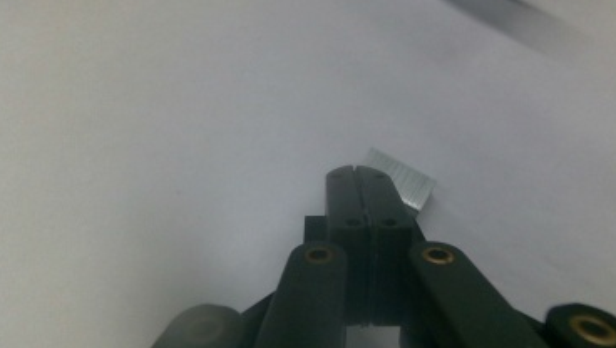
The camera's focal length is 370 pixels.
**Question:** Distance from camera: which is greater, pixel 25,106 or pixel 518,332?
**Answer:** Pixel 25,106.

**Question:** Say how far pixel 439,214 is from pixel 25,106. Give it in millimetres.
**Answer:** 162 millimetres.

**Question:** How far away does pixel 79,286 sit from the point where this was shot? Give it in millimetres.
**Answer:** 111 millimetres.

**Question:** Estimate how far from the lens pixel 390,129 is. Give it in millimetres.
**Answer:** 132 millimetres.

**Question:** What's the z-distance of pixel 359,159 from the camera? Give it in millimetres.
**Answer:** 127 millimetres.

